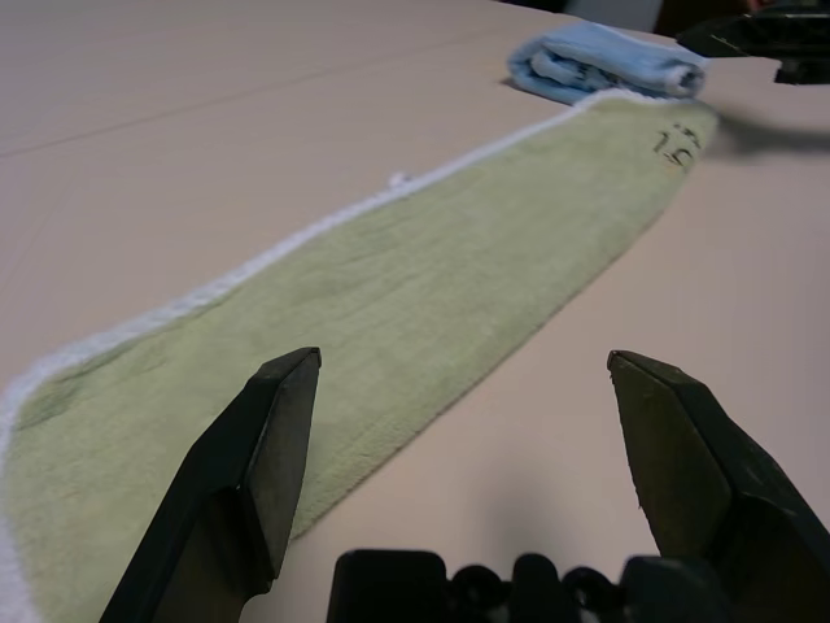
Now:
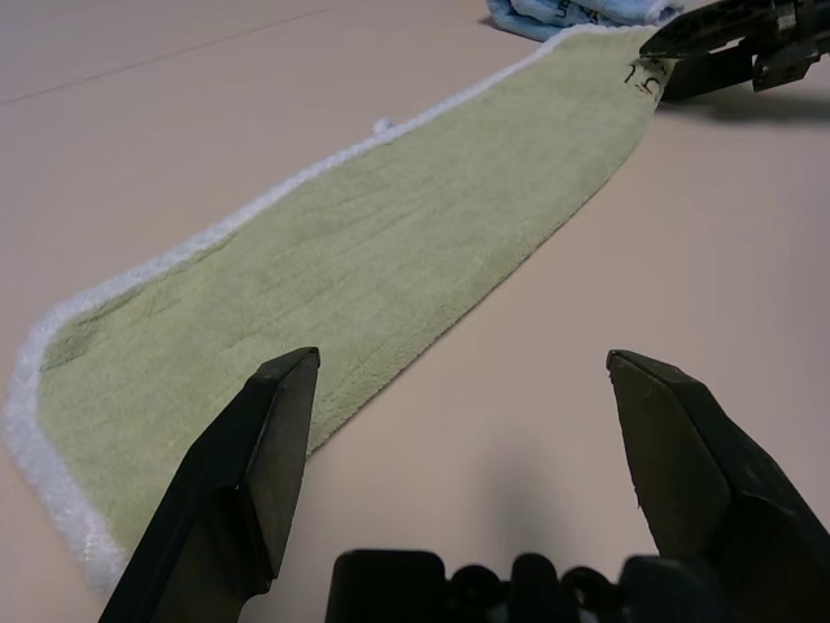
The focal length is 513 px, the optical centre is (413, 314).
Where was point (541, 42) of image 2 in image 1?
[567, 104]
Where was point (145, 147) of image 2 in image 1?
[159, 195]
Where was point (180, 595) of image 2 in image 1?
on the gripper
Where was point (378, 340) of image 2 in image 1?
[373, 415]
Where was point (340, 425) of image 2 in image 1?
[324, 511]
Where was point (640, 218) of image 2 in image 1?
[663, 289]
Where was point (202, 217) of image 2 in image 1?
[206, 270]
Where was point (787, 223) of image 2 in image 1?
[825, 301]
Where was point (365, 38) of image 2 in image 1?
[388, 93]
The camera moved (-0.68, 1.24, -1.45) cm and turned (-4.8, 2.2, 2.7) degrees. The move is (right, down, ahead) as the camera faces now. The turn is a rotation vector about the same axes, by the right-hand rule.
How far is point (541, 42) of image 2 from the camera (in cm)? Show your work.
In image 1: (567, 104)
Lens distortion: small
Corrected for the turn = (567, 104) rotated by (4.8, -2.2, -2.7) degrees = (540, 48)
Shift in y = 48 - 42 = 6 px, too small to triangulate
Depth by eye: about 47.5 cm
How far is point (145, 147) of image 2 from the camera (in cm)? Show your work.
In image 1: (159, 195)
Lens distortion: small
Corrected for the turn = (159, 195) rotated by (4.8, -2.2, -2.7) degrees = (121, 159)
Shift in x = 121 - 145 = -24 px
Pixels from centre = 121 - 413 = -292 px
Depth = (focal length * move right - pixels from centre * move ahead) / shift = (513 * (-0.68) - (-292) * (-1.45)) / (-24) = (-348.84 - 423.4) / (-24) = -772.24 / (-24) = 32.2 cm
